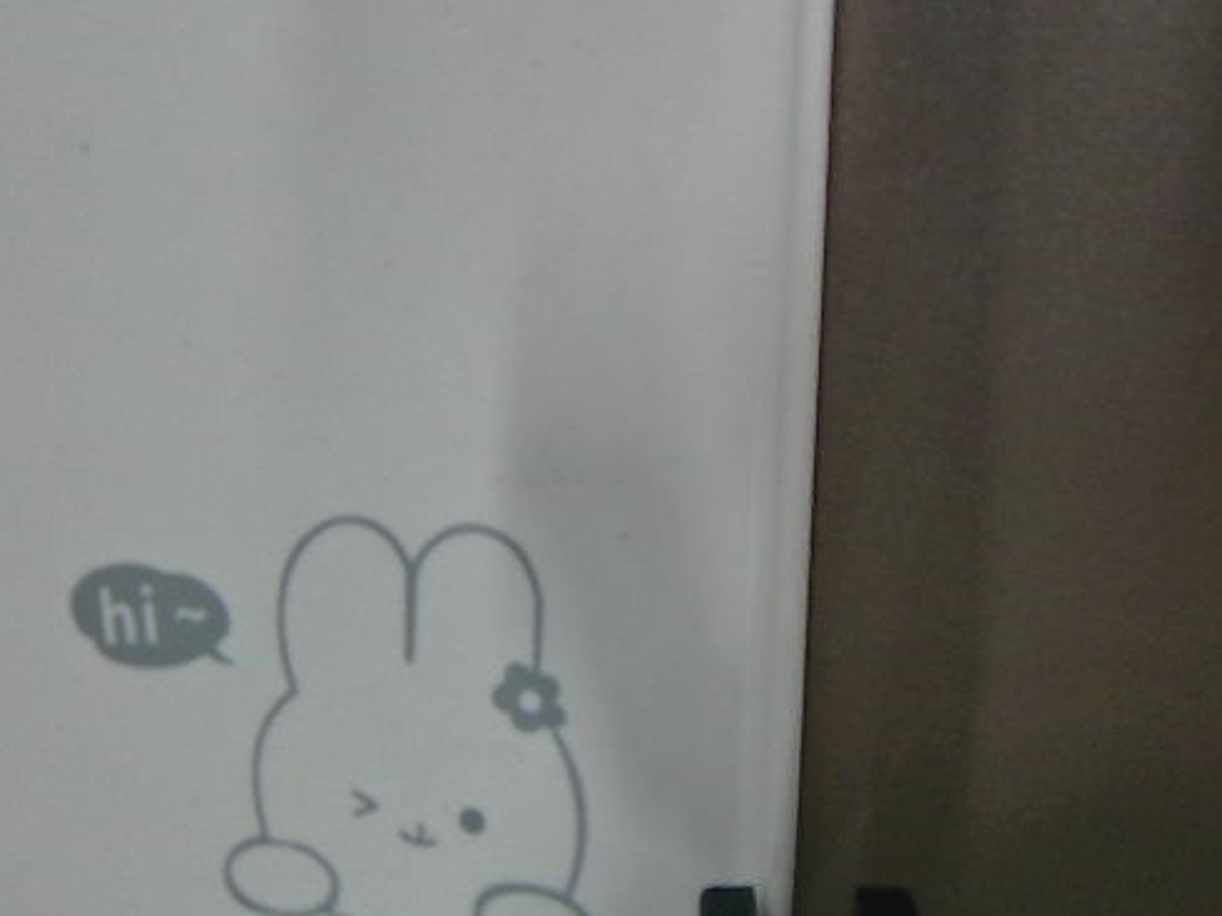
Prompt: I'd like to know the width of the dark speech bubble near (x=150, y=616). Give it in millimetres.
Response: About 16 millimeters across.

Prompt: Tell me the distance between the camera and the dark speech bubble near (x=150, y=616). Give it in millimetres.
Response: Approximately 178 millimeters.

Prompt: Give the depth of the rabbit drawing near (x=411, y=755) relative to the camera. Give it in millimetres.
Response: I'd estimate 169 millimeters.

